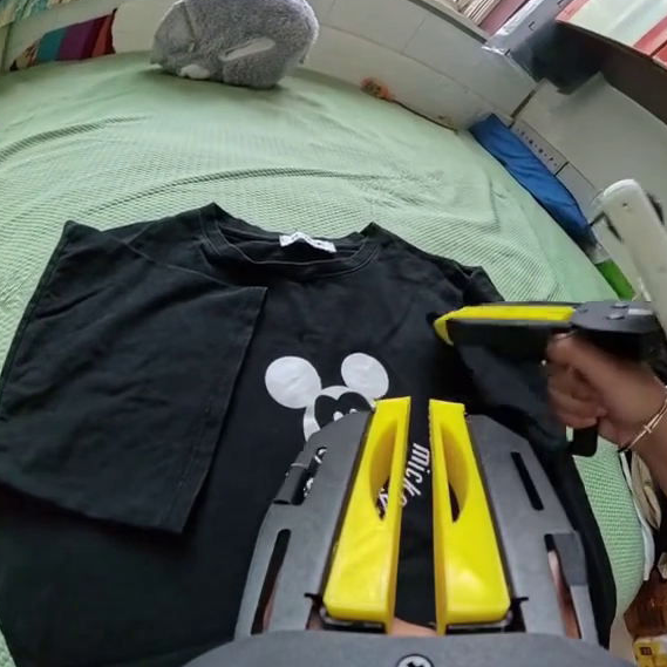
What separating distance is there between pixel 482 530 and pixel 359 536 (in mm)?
30

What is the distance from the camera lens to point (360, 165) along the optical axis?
593 millimetres

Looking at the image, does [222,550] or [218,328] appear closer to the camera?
[222,550]

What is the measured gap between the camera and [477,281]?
0.411 meters

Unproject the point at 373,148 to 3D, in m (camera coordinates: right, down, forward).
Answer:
(0.063, -0.406, 0.679)

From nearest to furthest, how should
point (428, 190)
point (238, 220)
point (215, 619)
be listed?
point (215, 619) < point (238, 220) < point (428, 190)

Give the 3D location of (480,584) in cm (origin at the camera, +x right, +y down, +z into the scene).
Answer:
(2.9, 5.2, 5.0)

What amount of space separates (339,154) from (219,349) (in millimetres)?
500

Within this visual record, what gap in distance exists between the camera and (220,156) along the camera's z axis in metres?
0.445

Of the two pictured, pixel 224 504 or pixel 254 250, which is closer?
pixel 224 504

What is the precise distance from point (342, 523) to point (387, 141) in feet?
2.813

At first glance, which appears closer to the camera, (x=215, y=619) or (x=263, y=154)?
(x=215, y=619)

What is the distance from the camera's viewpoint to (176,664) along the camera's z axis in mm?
119

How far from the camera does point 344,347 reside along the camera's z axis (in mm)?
297

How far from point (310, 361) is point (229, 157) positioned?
0.353 m

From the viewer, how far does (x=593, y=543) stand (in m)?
0.225

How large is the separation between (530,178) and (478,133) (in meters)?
0.366

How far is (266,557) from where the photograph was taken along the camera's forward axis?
0.065 metres

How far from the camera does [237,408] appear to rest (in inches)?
9.15

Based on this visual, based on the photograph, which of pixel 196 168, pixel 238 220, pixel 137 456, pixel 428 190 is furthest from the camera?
pixel 428 190

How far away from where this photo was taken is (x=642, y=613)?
510mm

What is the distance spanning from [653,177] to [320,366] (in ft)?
4.494

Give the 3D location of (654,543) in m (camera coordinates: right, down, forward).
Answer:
(0.446, 0.274, 0.242)
